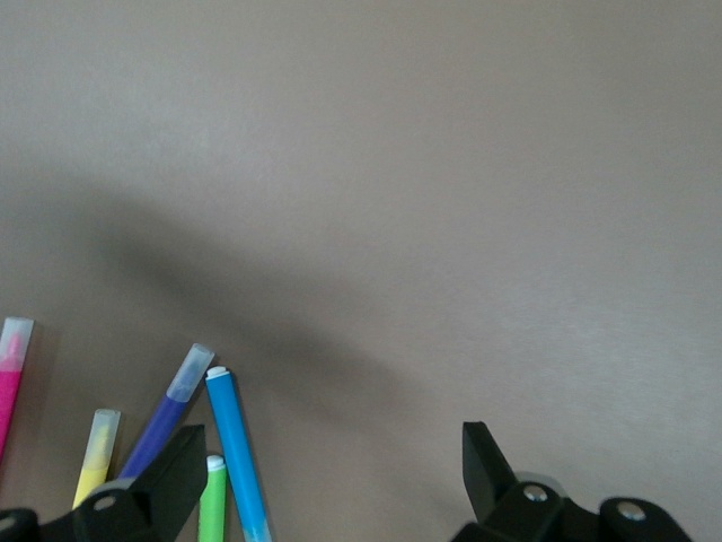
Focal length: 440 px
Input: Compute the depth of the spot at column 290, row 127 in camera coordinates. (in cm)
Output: Approximately 29.0 cm.
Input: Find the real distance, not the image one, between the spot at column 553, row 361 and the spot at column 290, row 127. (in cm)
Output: Approximately 22.2 cm.
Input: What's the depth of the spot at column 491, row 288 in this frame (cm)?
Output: Approximately 26.5 cm.
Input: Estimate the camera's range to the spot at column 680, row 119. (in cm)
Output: Approximately 26.2 cm.
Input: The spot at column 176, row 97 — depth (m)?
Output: Approximately 0.301 m.
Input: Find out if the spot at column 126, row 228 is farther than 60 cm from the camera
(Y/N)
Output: N.
